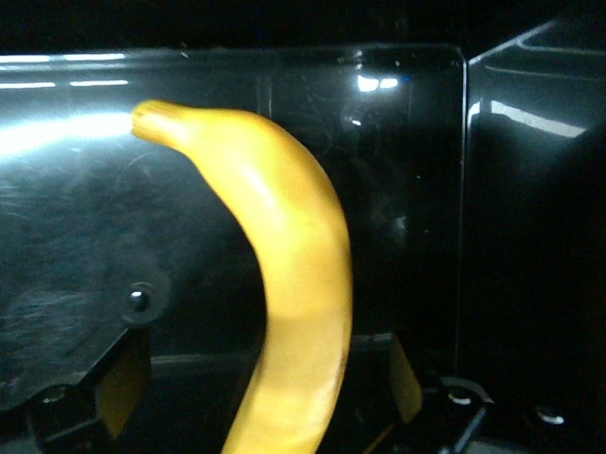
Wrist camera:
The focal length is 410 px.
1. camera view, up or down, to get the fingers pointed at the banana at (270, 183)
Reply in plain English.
Up from the camera's view.
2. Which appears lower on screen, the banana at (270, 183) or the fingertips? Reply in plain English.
In the 2D image, the fingertips appear lower than the banana at (270, 183).
